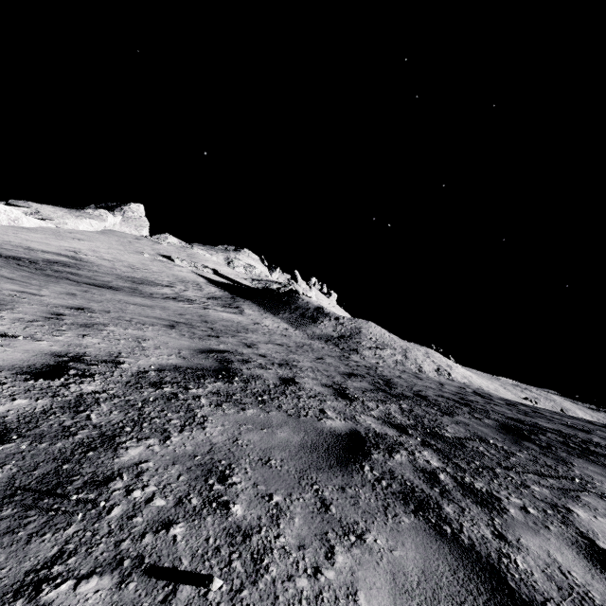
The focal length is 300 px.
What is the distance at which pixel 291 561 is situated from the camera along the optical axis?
4.77 feet

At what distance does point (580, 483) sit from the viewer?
11.1ft

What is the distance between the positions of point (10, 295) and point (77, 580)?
6378 mm

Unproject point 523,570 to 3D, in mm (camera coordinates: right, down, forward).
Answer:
(1286, 1563, 1771)

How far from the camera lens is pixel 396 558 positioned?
5.37 feet

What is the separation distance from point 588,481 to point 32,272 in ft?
51.0

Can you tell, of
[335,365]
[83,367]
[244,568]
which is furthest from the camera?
[335,365]

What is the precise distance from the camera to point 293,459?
8.09 feet

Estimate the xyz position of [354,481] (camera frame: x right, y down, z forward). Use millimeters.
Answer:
(399, 1379, 2342)

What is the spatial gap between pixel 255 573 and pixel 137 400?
2.14 metres

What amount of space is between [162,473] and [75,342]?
314cm

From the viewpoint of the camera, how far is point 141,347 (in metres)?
4.86

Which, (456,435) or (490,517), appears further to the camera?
(456,435)

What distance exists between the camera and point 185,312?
13.3 m

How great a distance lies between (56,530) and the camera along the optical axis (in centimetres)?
134

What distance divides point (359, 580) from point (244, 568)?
21.6 inches

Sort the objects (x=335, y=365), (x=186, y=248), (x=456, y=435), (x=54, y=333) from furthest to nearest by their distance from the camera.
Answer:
(x=186, y=248) → (x=335, y=365) → (x=456, y=435) → (x=54, y=333)

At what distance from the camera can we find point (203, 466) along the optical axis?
2082 millimetres

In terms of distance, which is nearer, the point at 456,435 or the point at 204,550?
the point at 204,550

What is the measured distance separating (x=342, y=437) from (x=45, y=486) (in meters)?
2.41

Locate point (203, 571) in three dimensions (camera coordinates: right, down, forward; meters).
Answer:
(-0.43, 1.15, 1.30)

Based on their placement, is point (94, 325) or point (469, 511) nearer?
point (469, 511)

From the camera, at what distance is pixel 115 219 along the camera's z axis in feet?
135
